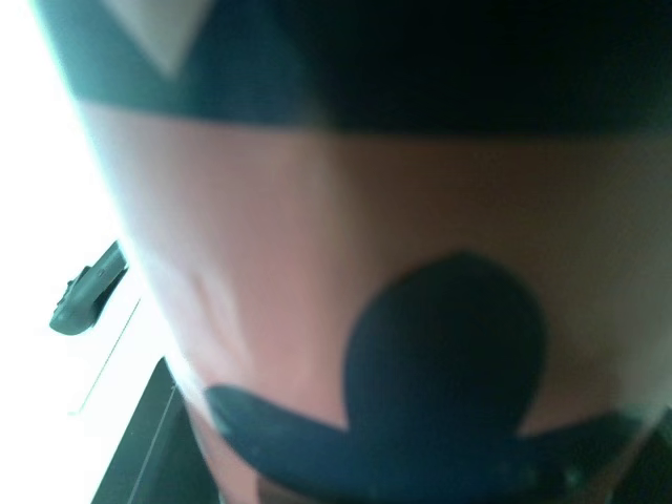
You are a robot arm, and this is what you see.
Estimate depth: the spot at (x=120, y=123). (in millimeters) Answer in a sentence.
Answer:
Relative to the camera, the spot at (x=120, y=123) sits at a depth of 54 mm.
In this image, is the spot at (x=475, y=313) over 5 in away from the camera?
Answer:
no
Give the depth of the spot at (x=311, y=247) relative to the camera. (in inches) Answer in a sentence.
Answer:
The spot at (x=311, y=247) sits 2.1 in from the camera.
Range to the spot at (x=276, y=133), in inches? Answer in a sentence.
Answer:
The spot at (x=276, y=133) appears at a camera distance of 1.9 in.
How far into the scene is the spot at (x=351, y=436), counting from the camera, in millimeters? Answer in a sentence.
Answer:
The distance between the lens and the spot at (x=351, y=436) is 62 mm.
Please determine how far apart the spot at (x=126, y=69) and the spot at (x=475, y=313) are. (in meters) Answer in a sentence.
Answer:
The spot at (x=126, y=69) and the spot at (x=475, y=313) are 0.053 m apart.
